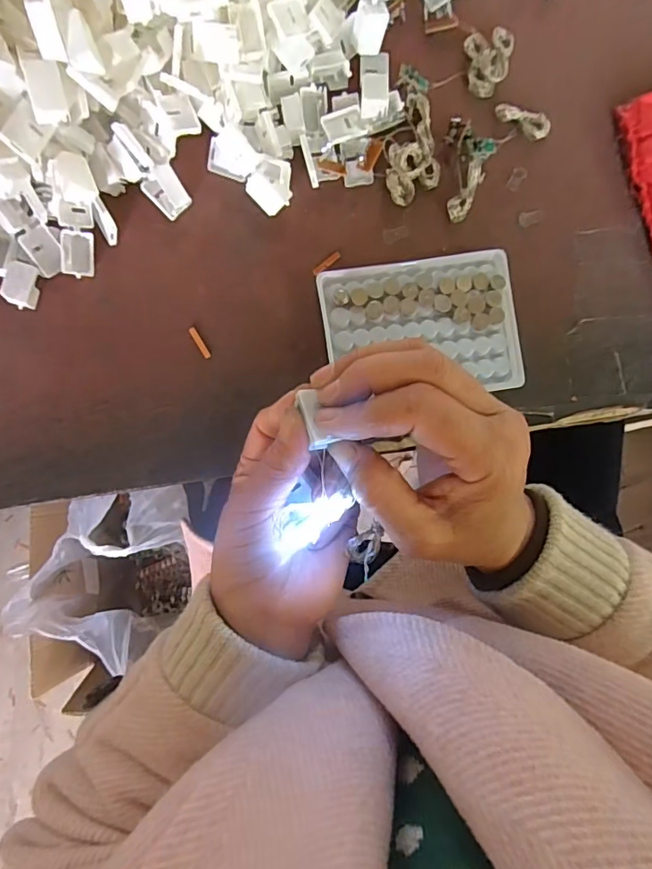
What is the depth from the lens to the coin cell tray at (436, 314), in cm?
34.3
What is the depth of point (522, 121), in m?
0.35
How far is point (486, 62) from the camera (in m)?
0.34
